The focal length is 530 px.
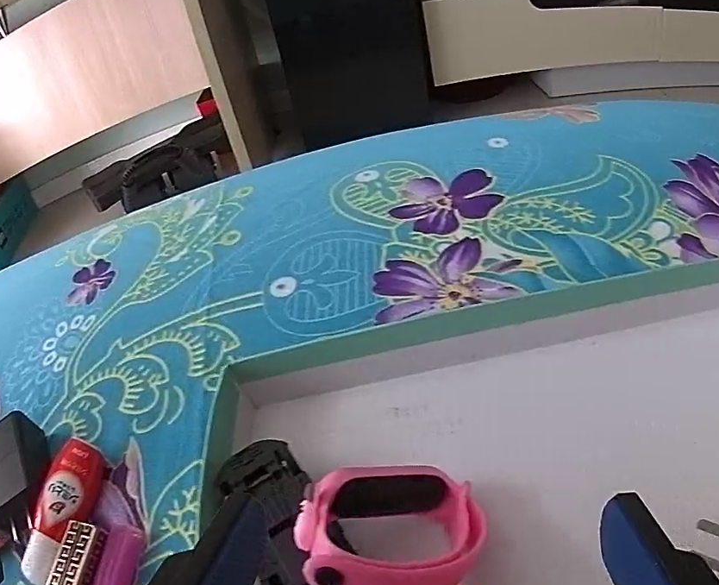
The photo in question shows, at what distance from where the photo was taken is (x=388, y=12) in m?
1.076

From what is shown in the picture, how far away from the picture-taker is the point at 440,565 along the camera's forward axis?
13.7 centimetres

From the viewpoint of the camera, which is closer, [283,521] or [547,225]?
[283,521]

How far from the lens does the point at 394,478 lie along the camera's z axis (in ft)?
0.550

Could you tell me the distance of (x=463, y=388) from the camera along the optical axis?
217mm

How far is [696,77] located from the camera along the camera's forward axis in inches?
49.94

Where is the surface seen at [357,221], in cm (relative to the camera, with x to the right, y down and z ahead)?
(-0.2, -4.3, 31.7)

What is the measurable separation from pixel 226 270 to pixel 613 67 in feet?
4.470

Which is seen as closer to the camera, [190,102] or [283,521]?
[283,521]

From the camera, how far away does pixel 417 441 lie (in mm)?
205

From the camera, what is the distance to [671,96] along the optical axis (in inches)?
50.18

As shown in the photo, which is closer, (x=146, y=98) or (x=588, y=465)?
(x=588, y=465)

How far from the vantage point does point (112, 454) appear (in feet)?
0.801

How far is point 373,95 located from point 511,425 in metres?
1.140

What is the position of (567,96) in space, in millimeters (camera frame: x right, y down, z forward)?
(560, -567, 1330)

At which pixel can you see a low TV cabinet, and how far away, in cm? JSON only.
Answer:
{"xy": [614, 19], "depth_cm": 111.5}

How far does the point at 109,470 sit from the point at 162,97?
1.295 m

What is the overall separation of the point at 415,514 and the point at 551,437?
0.062 m
